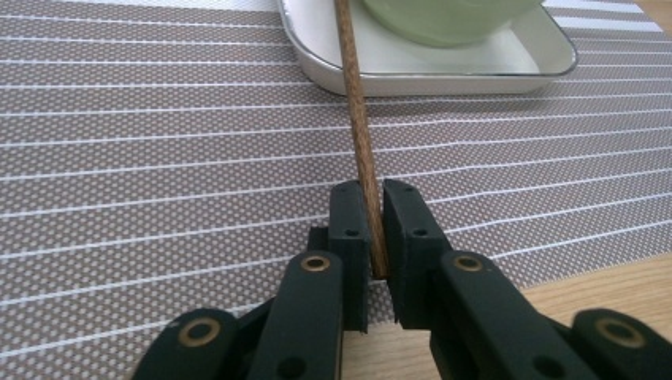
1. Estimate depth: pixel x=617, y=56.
22.3 cm
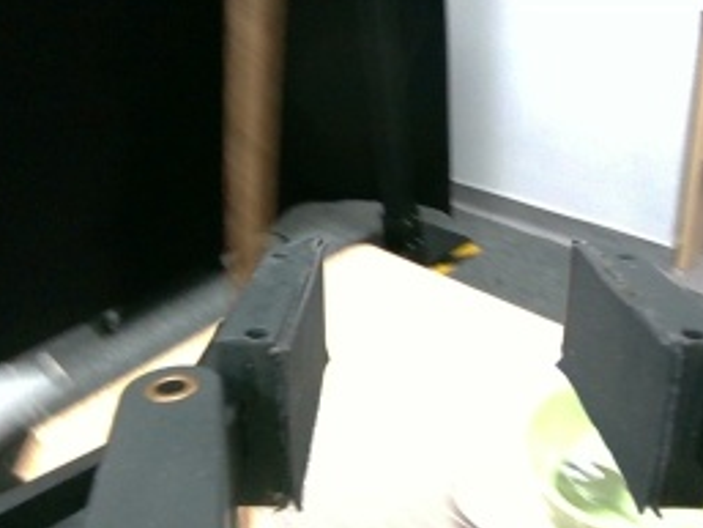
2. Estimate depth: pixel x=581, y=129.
159.0 cm
